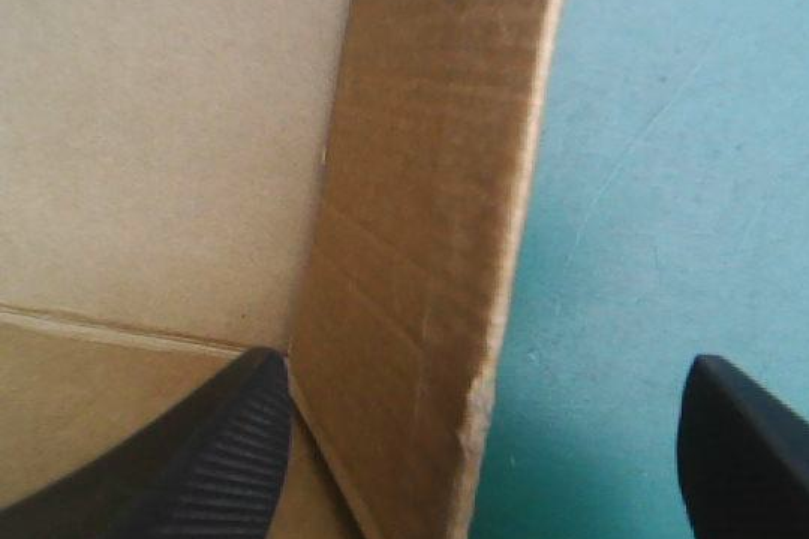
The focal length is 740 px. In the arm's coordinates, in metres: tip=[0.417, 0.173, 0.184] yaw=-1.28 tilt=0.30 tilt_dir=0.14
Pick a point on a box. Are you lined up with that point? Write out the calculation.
Box: at (188, 35)
Spot straight below the gripper: (485, 403)
Gap right in the picture ≈ -0.078 m
Gap up in the picture ≈ 0.074 m
Picture right, in the arm's axes = (cos(yaw), sin(yaw)) = (cos(-1.28), sin(-1.28)) = (0.287, -0.958)
Picture up, in the arm's axes = (-sin(yaw), cos(yaw)) = (0.958, 0.287)
Move = gap right × picture right + gap up × picture up = -0.078 × (0.287, -0.958) + 0.074 × (0.958, 0.287) = (0.049, 0.096) m
Goal = tip + move = (0.417, 0.173) + (0.049, 0.096) = (0.466, 0.269) m
Length of the move = √(0.049² + 0.096²) = 0.108 m
Lined up (within 0.02 m)? 0.108 ≥ 0.02, so no
